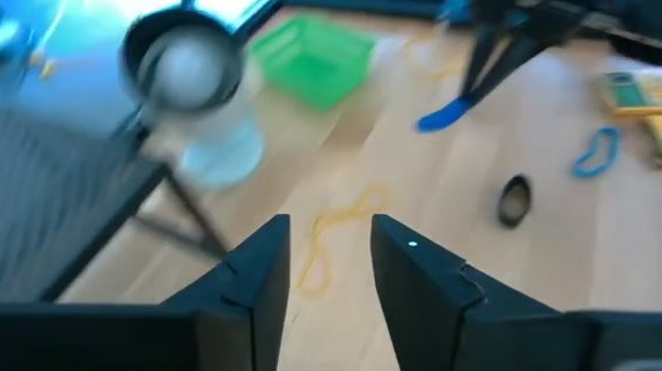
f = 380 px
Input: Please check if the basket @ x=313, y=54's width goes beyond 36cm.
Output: nope
